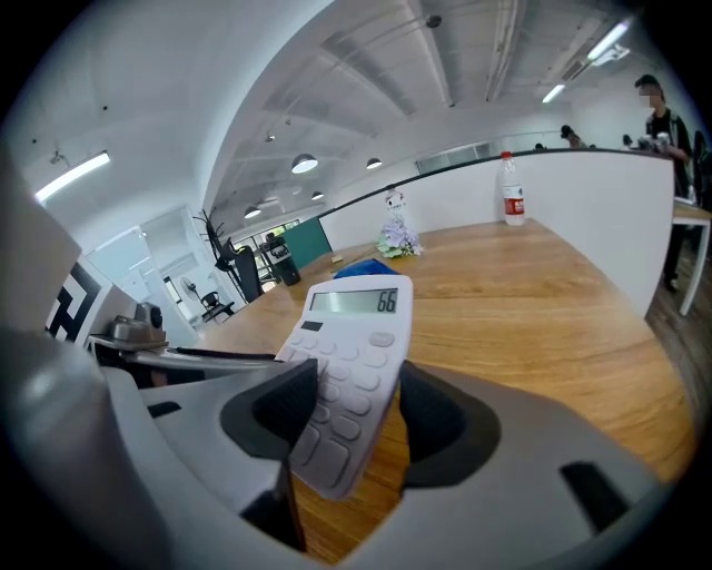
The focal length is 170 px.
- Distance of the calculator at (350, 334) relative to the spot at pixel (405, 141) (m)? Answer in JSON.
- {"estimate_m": 6.06}
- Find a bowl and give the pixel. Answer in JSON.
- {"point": null}
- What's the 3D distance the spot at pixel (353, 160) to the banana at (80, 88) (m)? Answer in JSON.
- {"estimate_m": null}
